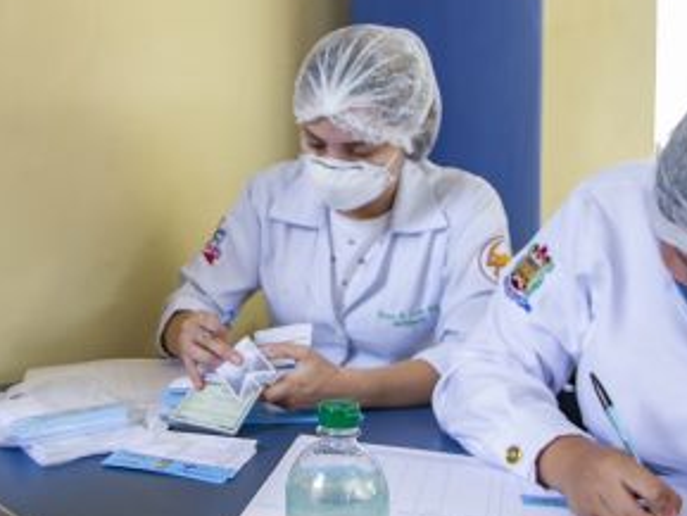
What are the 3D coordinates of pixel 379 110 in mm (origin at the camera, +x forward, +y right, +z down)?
(1945, 59, -258)

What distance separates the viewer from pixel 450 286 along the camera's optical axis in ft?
6.82

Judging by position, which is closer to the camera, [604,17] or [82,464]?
[82,464]

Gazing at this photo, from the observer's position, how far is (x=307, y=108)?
1976 mm

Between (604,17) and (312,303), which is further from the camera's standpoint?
(604,17)

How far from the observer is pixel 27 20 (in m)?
2.00

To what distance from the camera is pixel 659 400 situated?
1.59m

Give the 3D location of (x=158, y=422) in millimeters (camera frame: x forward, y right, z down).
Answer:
(1697, -285, 252)

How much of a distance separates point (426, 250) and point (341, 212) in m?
0.17

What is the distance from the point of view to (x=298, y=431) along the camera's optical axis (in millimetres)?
1734

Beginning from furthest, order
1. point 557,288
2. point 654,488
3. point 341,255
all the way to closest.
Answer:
point 341,255
point 557,288
point 654,488

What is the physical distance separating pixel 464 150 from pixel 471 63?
0.19 meters

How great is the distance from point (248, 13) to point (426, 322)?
2.71 feet

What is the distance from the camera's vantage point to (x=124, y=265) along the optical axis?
2277 millimetres

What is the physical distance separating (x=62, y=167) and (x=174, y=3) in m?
0.45

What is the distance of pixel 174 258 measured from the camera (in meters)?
2.38

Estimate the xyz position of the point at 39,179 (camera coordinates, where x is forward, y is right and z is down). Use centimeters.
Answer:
(208, -59, -15)

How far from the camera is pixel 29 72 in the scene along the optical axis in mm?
2024

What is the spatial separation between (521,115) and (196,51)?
701 millimetres

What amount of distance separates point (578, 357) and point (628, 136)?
1114 mm

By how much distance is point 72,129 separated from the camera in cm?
212

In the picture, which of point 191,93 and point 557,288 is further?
point 191,93

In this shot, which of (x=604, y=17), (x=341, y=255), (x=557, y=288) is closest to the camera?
(x=557, y=288)
